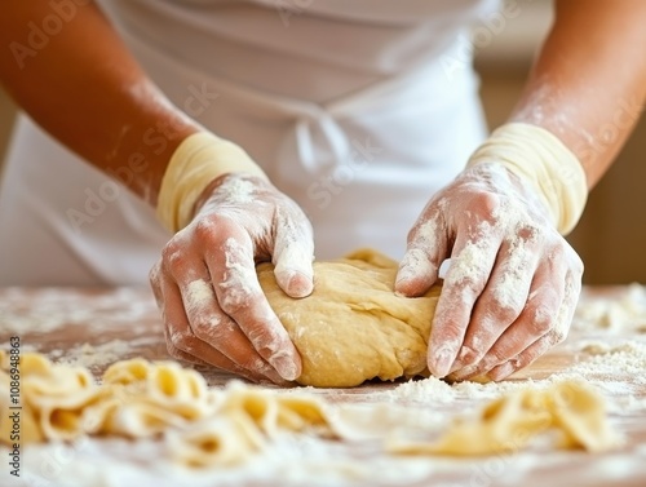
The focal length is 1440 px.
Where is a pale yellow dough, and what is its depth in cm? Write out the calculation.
Pixel: (354, 322)
Opposite edges: (268, 299), (427, 340)
Apparent size = sqrt((427 - 268)**2 + (340 - 299)**2) = 164 px
Physical size ~ 11.2 cm
Depth = focal length * physical size / apparent size = 1440 * 11.2 / 164 = 98.3 cm
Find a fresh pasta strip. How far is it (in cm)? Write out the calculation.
Pixel: (523, 425)
Opposite edges: (386, 448), (604, 410)
Apparent size = sqrt((604 - 386)**2 + (448 - 410)**2) = 221 px
Physical size ~ 12.8 cm
Depth = focal length * physical size / apparent size = 1440 * 12.8 / 221 = 83.4 cm
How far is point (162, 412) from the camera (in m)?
0.848
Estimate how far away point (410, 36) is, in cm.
133.5
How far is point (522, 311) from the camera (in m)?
0.971
